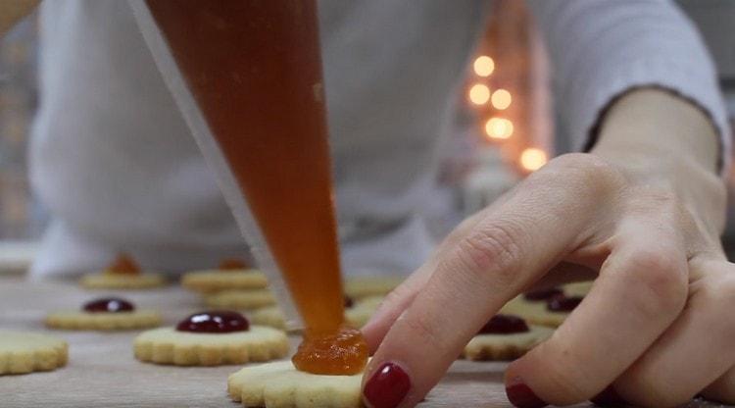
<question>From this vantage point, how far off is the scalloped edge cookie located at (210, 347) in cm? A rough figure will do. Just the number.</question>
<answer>48</answer>
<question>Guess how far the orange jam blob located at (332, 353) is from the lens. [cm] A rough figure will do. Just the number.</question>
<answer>42</answer>
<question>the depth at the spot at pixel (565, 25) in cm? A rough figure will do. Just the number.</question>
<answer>63</answer>
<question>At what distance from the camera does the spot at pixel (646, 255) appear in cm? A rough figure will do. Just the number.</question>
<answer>40</answer>
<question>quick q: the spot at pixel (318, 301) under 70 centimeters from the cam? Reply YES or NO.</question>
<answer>YES</answer>
